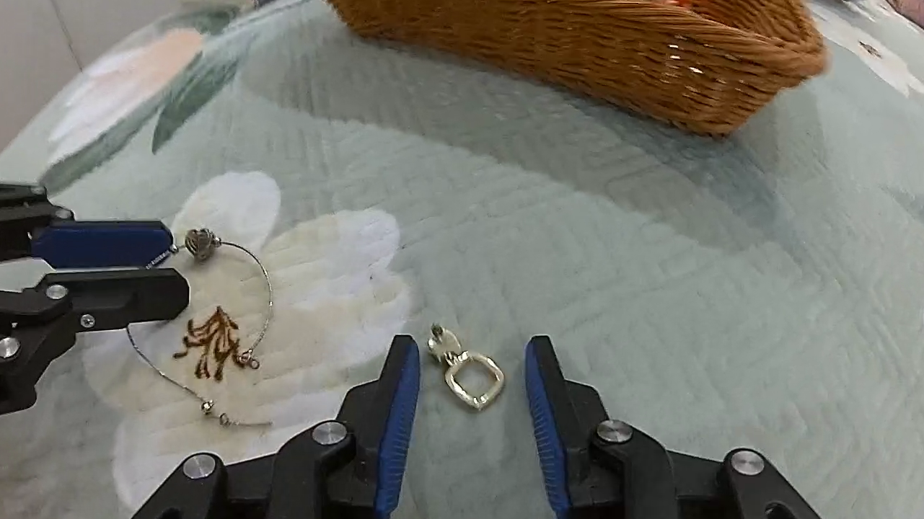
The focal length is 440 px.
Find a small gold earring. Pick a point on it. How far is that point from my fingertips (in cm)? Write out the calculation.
Where the fingertips would meet: pixel (478, 358), depth ~ 12.9 cm
Small gold earring: pixel (469, 375), depth ~ 12.0 cm
Ahead = object depth - fingertip depth = 12.0 - 12.9 = -0.9 cm
Right of the fingertips ~ -0.3 cm
Down from the fingertips ~ 0.2 cm
Distance = sqrt(ahead**2 + right**2 + down**2) = sqrt((-0.9)**2 + (-0.3)**2 + 0.2**2) = 1.0 cm
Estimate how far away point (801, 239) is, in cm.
14.8
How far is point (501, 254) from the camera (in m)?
0.145
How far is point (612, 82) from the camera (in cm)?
18.5
